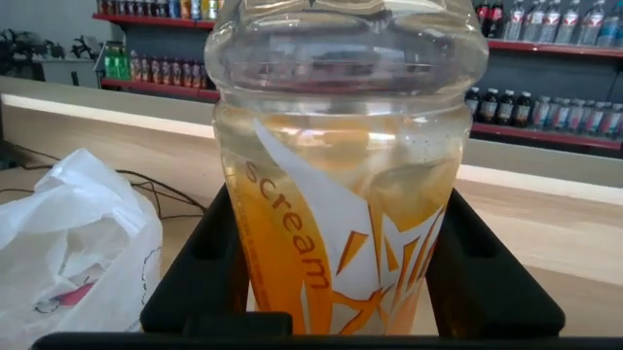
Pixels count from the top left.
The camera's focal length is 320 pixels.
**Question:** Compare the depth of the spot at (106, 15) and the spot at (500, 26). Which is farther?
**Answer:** the spot at (106, 15)

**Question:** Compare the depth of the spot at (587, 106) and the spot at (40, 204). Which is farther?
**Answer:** the spot at (587, 106)

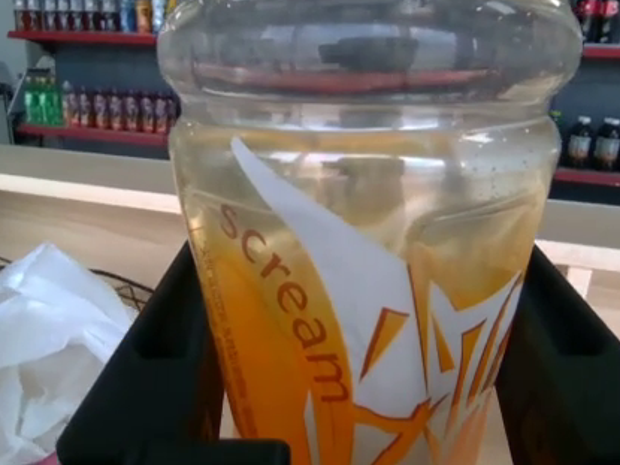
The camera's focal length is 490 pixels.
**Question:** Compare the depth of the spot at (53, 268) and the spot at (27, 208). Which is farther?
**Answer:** the spot at (27, 208)

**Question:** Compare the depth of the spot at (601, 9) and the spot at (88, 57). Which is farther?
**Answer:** the spot at (88, 57)

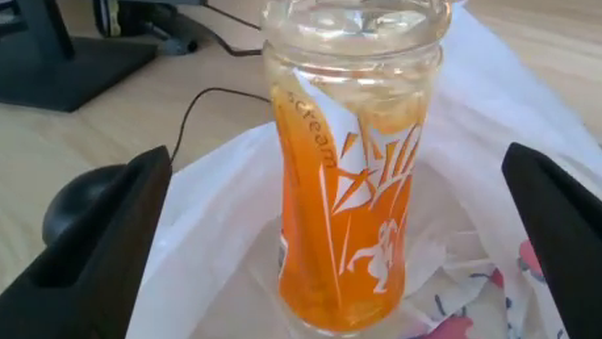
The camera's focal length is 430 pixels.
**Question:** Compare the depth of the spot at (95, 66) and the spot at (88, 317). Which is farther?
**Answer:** the spot at (95, 66)

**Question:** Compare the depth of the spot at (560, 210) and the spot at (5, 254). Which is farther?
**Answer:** the spot at (5, 254)

